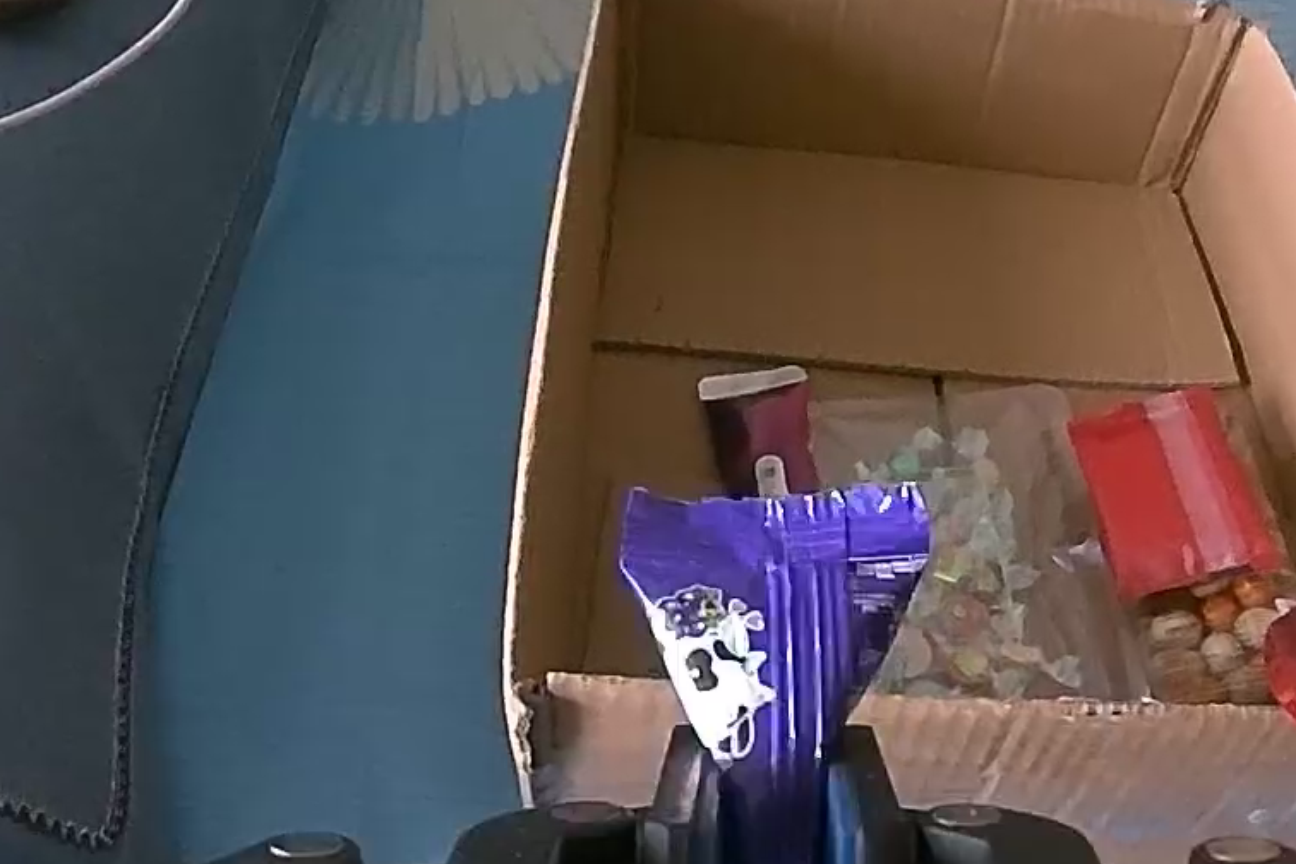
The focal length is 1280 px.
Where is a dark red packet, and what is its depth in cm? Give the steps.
Location: (758, 426)
Edge pixels: (707, 440), (811, 427)
Size in the image = sqrt((811 - 707)^2 + (440 - 427)^2) = 105 px
True size ≈ 3.8 cm
Distance from the camera = focal length * true size / size in the image = 1280 * 3.8 / 105 = 46.3 cm
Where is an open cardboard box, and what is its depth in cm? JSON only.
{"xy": [952, 126], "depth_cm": 56.6}
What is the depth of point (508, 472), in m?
0.481
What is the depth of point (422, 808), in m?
0.394
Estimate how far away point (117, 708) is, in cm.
36.7
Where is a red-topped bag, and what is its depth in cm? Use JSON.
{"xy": [1175, 503], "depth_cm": 42.7}
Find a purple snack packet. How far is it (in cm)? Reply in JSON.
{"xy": [772, 623], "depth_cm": 14.7}
